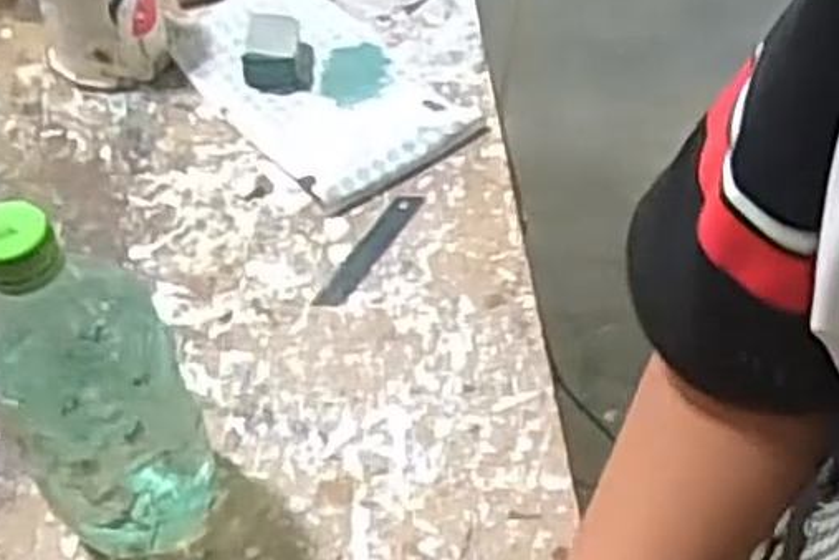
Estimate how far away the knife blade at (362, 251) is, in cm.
66.5
